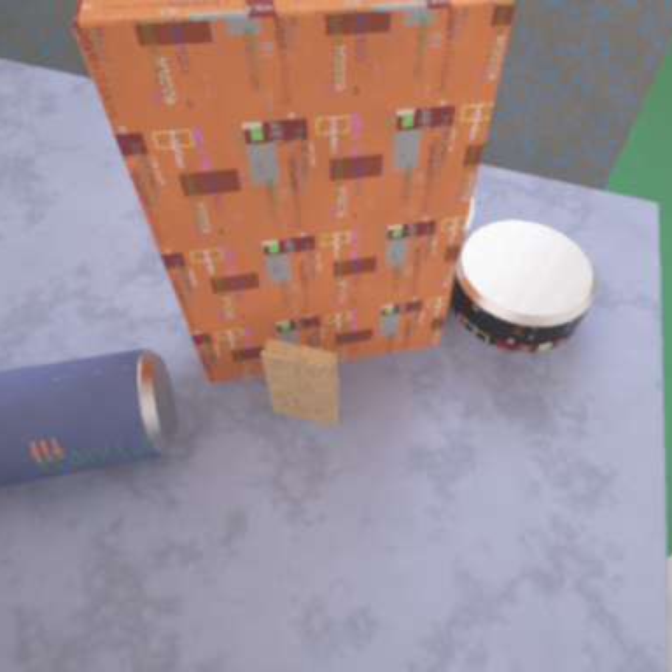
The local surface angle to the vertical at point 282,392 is 0°.
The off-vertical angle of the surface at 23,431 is 51°.
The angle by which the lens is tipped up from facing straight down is 37°.
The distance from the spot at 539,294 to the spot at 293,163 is 16.7cm.
